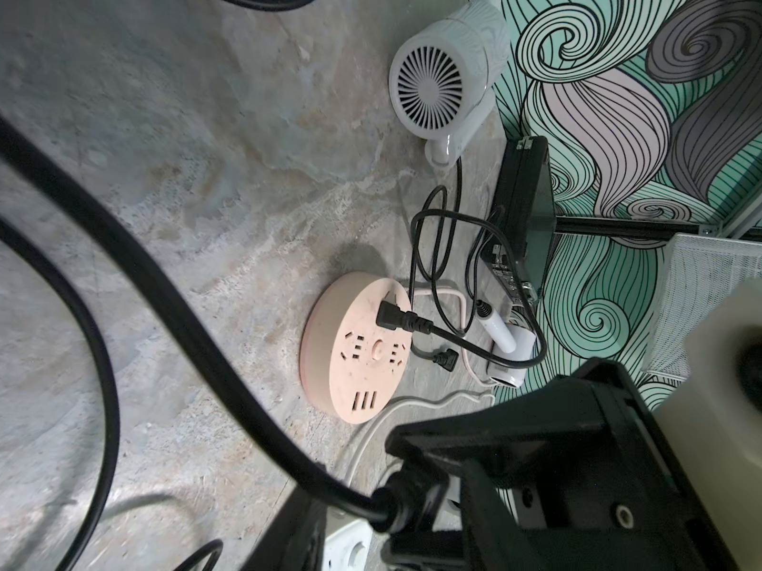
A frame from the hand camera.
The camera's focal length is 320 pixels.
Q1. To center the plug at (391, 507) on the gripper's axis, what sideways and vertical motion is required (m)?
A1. 0.001 m left and 0.005 m down

